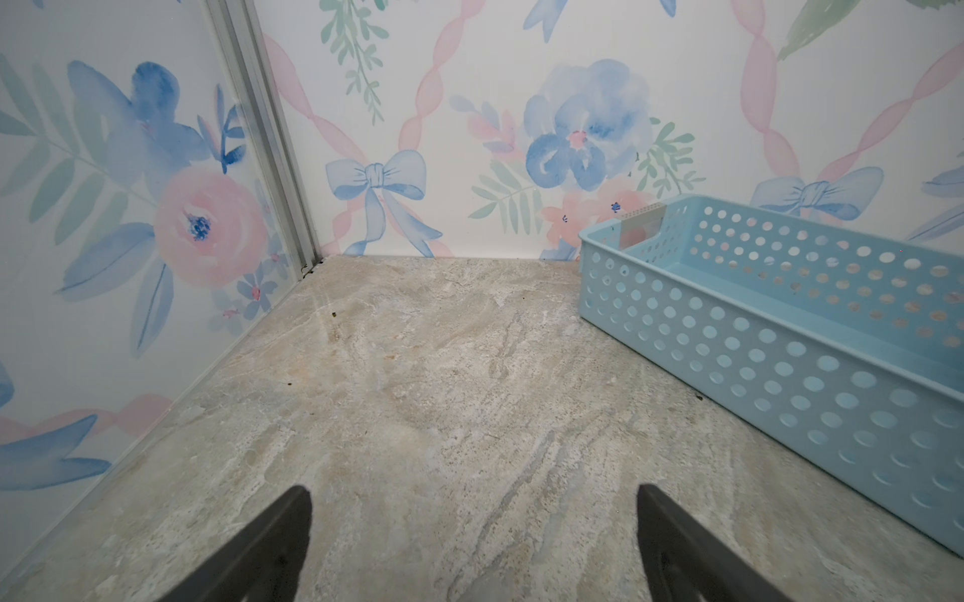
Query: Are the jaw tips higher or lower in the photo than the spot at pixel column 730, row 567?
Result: higher
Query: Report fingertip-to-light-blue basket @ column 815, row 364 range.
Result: ~22.5 cm
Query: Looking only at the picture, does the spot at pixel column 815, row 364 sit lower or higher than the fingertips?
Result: higher
